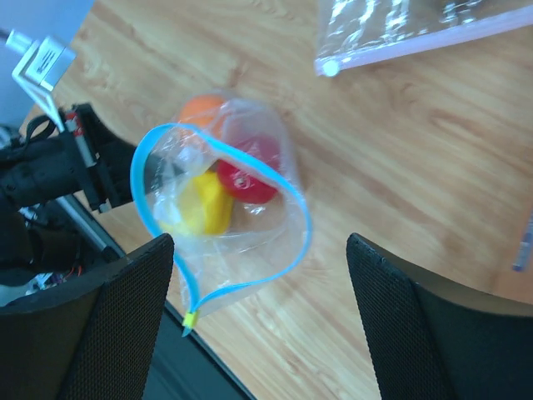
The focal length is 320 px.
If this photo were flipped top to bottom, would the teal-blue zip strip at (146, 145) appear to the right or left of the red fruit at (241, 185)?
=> left
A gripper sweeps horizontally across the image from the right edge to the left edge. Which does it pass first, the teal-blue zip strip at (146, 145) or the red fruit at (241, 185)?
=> the red fruit
